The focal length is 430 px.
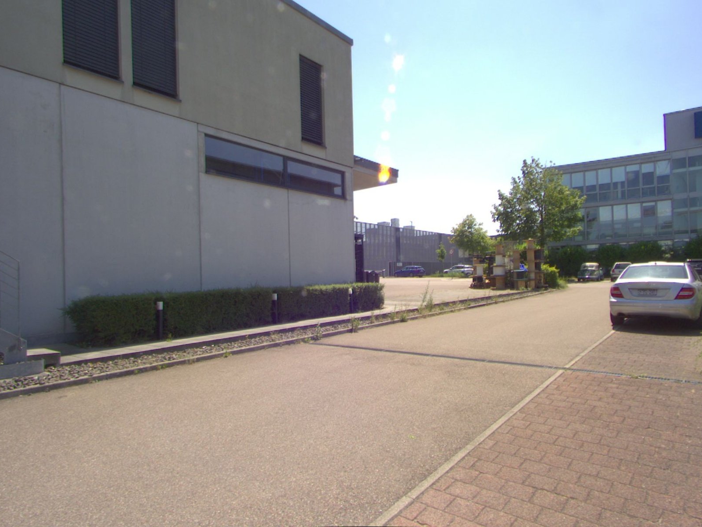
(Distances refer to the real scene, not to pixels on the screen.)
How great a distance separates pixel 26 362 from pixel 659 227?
1875 inches

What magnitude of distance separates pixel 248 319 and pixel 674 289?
932 cm

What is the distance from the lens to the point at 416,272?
178 feet

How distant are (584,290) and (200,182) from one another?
22616 millimetres

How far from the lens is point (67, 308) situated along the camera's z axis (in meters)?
8.21

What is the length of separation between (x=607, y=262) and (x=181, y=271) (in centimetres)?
3961

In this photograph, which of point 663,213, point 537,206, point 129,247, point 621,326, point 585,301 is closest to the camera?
point 129,247

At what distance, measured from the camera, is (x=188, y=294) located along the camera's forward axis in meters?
9.05

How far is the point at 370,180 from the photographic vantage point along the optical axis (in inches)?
675

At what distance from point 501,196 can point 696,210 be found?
1791 cm

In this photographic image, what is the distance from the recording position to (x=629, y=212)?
4107 cm

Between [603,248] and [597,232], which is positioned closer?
[603,248]

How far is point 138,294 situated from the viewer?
29.6 ft

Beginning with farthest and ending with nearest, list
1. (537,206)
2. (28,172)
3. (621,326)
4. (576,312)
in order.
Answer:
(537,206) > (576,312) > (621,326) > (28,172)

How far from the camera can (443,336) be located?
31.3 feet

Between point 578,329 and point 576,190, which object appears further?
point 576,190

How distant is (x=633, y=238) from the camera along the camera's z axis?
4073cm

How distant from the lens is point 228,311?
9774mm

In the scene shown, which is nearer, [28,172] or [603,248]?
[28,172]

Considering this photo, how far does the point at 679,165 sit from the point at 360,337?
44953 mm

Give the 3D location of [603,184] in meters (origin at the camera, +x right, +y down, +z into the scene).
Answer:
(25.25, -7.56, 42.40)

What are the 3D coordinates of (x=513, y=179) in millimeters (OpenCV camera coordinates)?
(14946, -7413, 39221)

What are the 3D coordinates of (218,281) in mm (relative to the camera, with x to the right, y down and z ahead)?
(-3352, 449, 10999)
